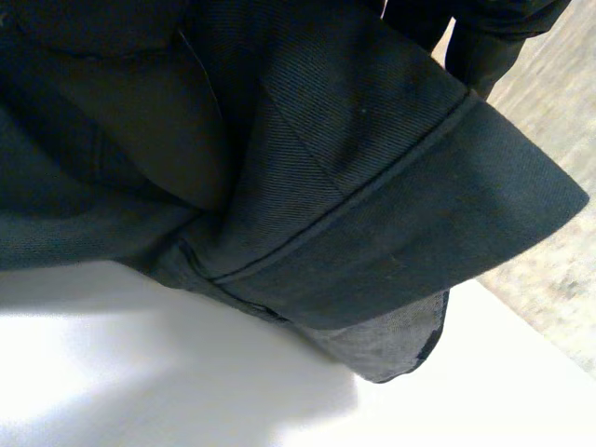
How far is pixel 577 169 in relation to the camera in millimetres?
461

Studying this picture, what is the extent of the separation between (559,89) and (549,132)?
0.185 feet

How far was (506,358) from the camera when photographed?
0.318 metres

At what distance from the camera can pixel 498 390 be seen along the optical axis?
0.831ft

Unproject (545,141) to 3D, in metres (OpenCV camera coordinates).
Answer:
(0.333, -0.106, 0.483)

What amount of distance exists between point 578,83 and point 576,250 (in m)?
0.214

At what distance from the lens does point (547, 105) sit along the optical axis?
48.5cm

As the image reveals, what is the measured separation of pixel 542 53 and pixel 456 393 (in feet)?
1.610

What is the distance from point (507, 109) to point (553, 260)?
21.5 centimetres

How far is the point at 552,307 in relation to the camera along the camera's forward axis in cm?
46.8

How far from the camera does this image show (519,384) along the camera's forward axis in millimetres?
285

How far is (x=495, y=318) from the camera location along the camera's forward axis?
0.412 m

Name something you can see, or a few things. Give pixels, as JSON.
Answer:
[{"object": "cloth", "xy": [372, 206]}]

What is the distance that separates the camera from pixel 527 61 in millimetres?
501

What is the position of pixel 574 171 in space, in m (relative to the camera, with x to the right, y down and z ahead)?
(0.356, -0.062, 0.463)

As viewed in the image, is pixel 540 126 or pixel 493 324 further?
pixel 540 126
